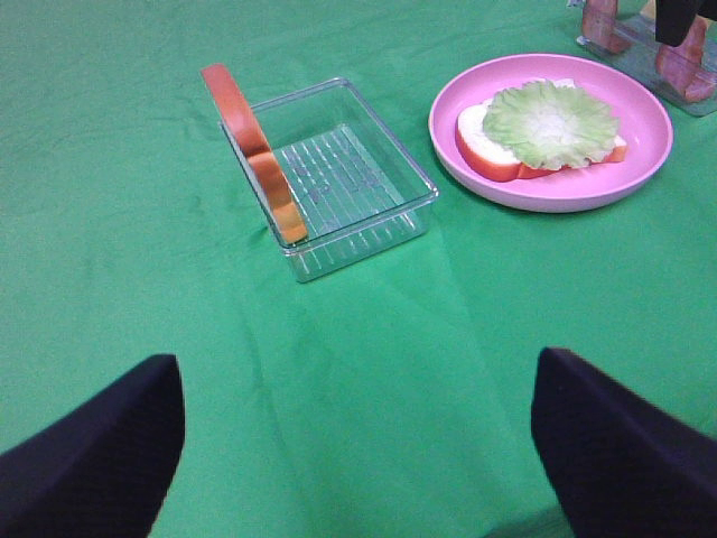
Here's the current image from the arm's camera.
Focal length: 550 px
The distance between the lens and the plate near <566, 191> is 48.3 centimetres.
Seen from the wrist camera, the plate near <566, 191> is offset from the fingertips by 18.8 centimetres right.
